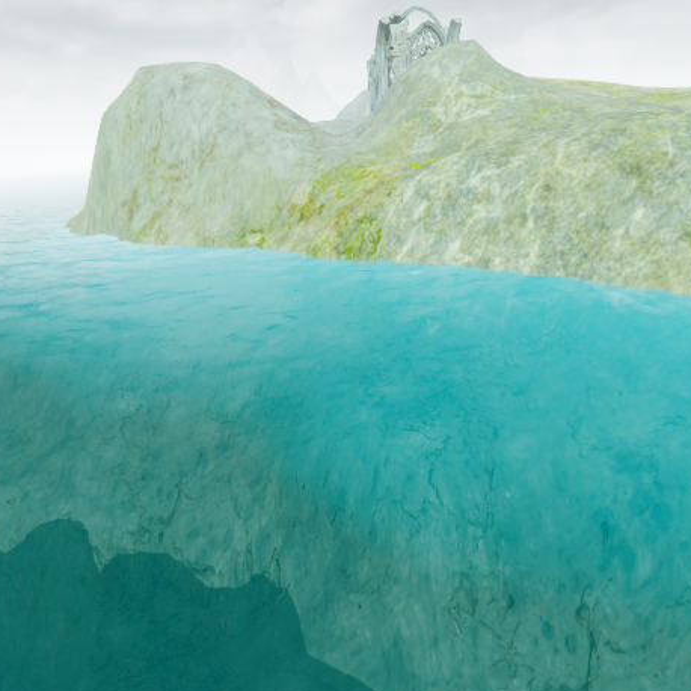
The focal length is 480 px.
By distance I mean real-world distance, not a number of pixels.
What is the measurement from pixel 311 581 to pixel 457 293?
8546 millimetres

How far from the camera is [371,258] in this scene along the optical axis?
15933mm

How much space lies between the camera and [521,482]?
9.75 m

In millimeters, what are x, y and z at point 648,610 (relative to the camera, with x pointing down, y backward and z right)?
(4512, -8459, 5186)

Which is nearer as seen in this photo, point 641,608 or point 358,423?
point 641,608

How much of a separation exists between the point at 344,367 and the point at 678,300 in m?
8.23

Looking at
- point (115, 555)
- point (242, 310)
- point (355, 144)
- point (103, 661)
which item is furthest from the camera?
point (355, 144)

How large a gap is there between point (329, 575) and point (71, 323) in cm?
1519

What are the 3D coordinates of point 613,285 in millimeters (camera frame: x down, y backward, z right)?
(-1493, -11792, 6585)

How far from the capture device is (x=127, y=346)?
18.1 metres

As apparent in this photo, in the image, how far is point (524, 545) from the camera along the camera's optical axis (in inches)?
370

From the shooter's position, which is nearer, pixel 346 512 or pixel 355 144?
pixel 346 512

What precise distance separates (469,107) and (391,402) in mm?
13590

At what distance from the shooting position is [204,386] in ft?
53.9

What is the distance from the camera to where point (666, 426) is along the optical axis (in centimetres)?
936

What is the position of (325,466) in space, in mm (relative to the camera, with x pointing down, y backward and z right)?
(2855, -11612, -482)

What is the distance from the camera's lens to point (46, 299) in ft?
75.9

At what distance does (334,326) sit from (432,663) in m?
9.14

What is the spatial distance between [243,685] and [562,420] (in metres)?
9.22

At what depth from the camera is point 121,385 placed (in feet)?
56.3

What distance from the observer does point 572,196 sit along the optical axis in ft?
43.8

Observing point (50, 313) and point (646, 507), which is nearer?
point (646, 507)

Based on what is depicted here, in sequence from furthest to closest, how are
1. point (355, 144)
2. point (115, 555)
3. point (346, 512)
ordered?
1. point (355, 144)
2. point (115, 555)
3. point (346, 512)
